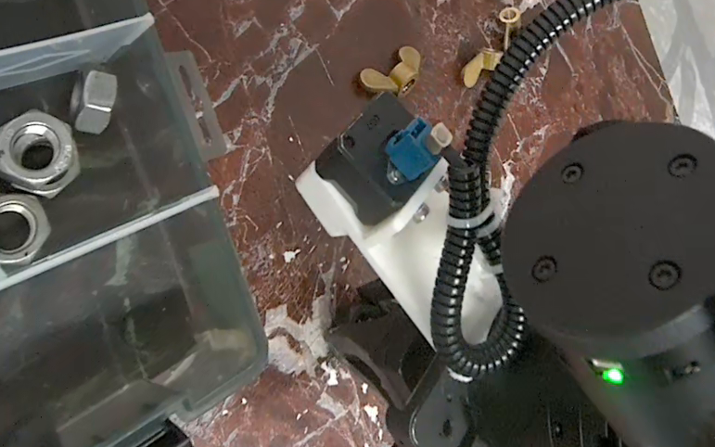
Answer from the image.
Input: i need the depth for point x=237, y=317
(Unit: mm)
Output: 261 millimeters
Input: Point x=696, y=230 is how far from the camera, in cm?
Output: 13.0 centimeters
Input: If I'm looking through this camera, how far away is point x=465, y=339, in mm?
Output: 227 millimeters
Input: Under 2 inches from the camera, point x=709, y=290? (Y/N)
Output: N
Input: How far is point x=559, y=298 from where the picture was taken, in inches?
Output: 5.6 inches
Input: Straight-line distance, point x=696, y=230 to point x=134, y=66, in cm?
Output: 20.5 centimeters
